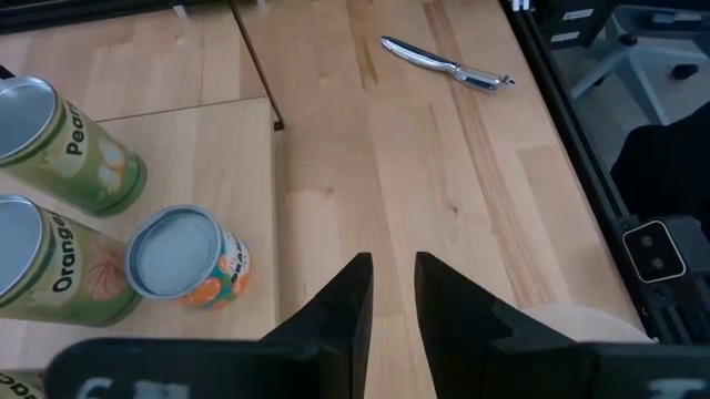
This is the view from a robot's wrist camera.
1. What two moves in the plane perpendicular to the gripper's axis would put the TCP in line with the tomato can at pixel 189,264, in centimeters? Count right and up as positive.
[-12, -6]
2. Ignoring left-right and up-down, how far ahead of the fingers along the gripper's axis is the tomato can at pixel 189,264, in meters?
0.11
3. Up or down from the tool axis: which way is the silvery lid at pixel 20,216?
down
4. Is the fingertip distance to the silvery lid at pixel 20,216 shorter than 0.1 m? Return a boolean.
false
